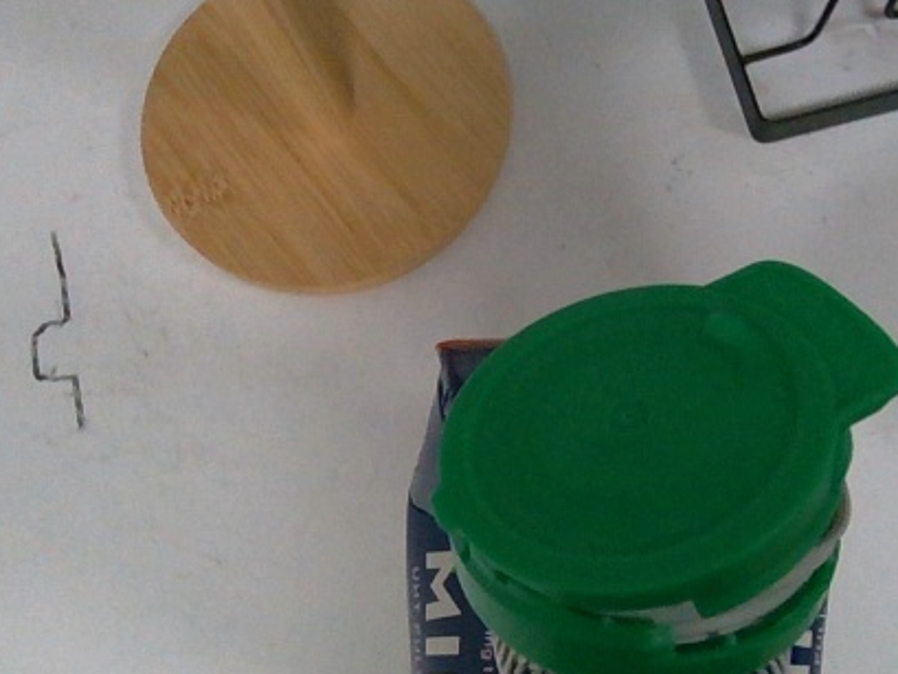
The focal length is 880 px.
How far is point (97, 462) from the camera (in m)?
0.29
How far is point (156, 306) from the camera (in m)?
0.30
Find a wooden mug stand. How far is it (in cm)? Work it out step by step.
Pixel: (326, 121)
Edge pixels: (152, 76), (497, 43)
Apparent span = sqrt((497 - 152)**2 + (76 - 43)**2) = 347 px
Physical span ~ 12.0 cm
Depth = focal length * physical span / apparent span = 880 * 12.0 / 347 = 30.4 cm
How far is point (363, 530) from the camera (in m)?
0.28
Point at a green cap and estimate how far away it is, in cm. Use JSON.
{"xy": [655, 437], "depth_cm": 6.4}
